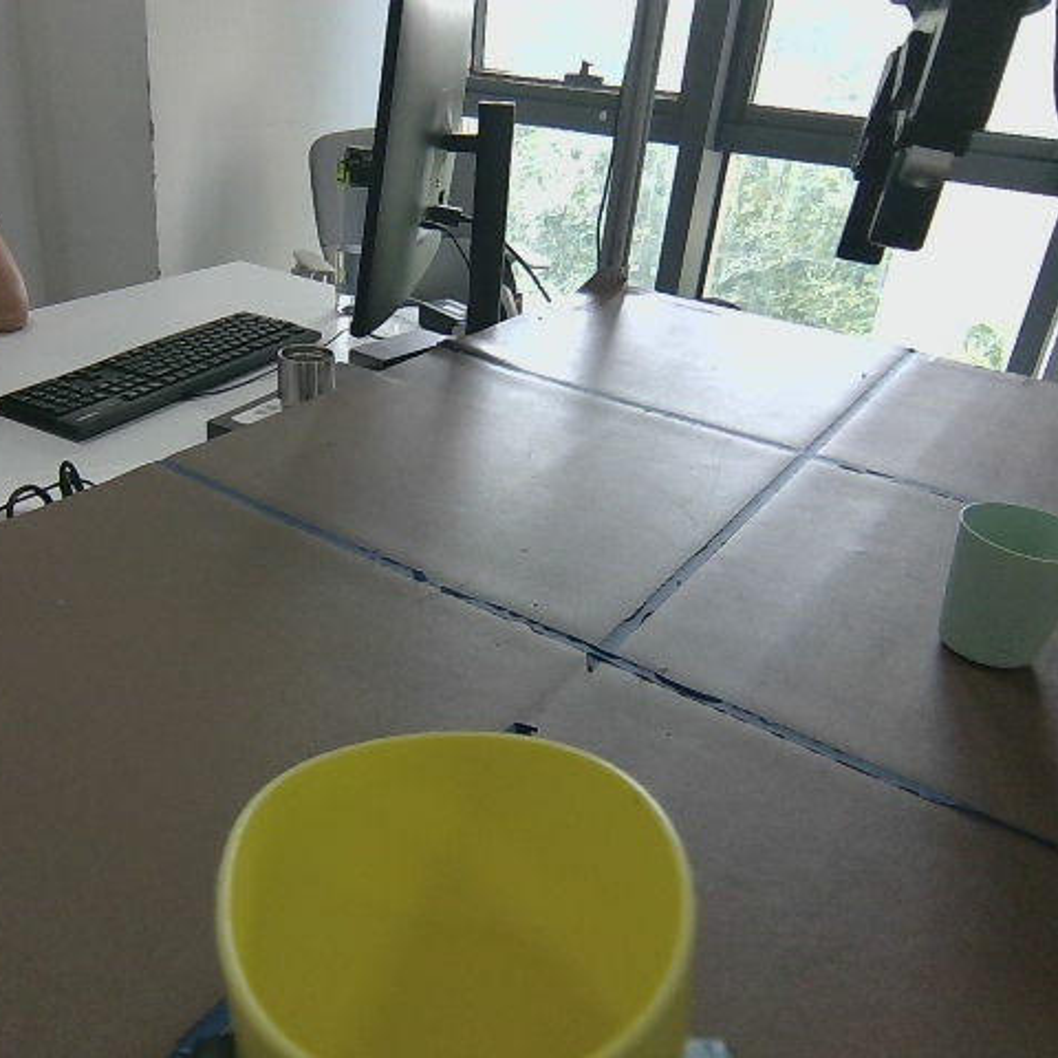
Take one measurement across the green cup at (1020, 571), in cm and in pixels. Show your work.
True size ≈ 9.8 cm
Edges: (1003, 666), (1032, 510)
Size in the image = √((1032 − 1003)² + (666 − 510)²) = 159 px
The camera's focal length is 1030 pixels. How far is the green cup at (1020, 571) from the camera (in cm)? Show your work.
Distance = focal length × true size ÷ size in the image = 1030 × 9.8 ÷ 159 = 63.5 cm
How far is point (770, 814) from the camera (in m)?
0.505
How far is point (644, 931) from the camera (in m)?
0.155
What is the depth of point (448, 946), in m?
0.179
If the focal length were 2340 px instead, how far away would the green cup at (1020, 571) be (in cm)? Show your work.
Distance = focal length × true size ÷ size in the image = 2340 × 9.8 ÷ 159 = 144.2 cm
